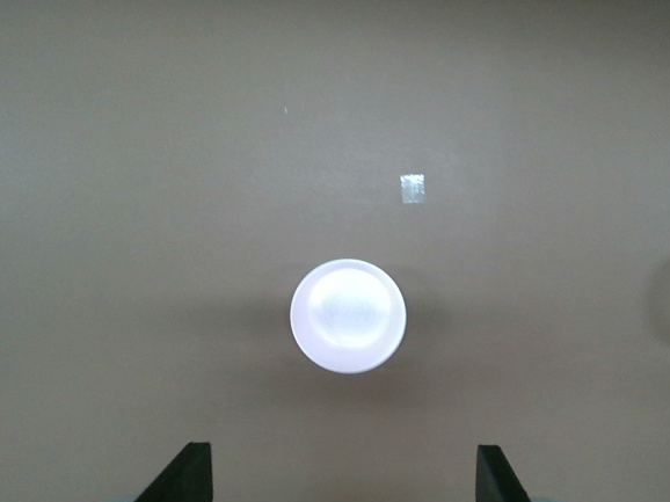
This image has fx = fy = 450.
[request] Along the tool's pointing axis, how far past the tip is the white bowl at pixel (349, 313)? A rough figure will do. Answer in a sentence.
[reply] The along-axis distance from the fingertips to the white bowl at pixel (349, 313) works out to 35 cm.
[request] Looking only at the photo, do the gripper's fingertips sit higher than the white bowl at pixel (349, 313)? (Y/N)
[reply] N.
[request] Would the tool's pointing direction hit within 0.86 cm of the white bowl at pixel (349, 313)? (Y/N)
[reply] N
